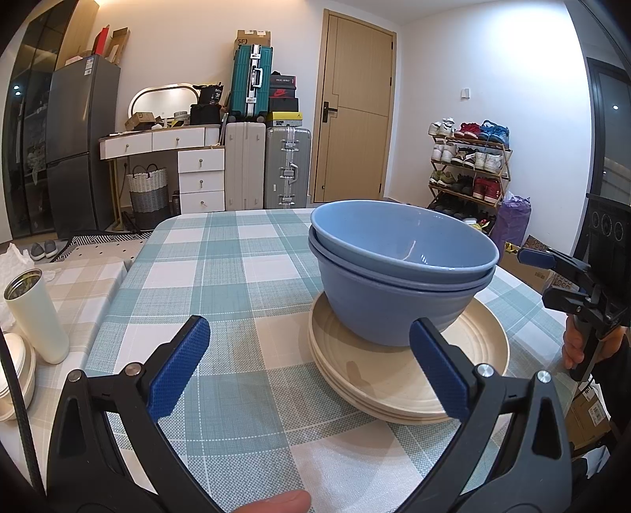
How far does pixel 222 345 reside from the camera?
0.21 meters

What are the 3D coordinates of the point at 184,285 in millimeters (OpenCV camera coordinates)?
(-165, 51, 289)

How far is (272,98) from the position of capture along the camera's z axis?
5.304 feet

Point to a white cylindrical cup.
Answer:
(35, 315)

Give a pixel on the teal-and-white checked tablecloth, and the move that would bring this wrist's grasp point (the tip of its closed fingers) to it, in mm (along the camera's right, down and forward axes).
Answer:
[236, 268], offset (-106, -3, 211)

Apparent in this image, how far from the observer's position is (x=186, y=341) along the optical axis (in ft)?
0.26

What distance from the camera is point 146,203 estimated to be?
147.1cm

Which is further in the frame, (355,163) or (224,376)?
(355,163)

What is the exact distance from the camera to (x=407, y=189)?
2.43 metres

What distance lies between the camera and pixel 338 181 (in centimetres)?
250.3

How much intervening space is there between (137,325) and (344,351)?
0.714 ft

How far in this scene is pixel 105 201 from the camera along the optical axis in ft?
4.58

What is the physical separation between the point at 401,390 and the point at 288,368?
0.10 meters

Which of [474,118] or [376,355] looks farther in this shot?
[474,118]

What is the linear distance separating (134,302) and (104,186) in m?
1.86

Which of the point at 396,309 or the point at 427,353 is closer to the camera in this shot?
the point at 427,353

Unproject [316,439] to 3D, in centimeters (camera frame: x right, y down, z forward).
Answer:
(0.5, 13.4, 12.9)

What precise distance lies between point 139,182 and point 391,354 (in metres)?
1.83

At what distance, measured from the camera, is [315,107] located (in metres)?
2.07
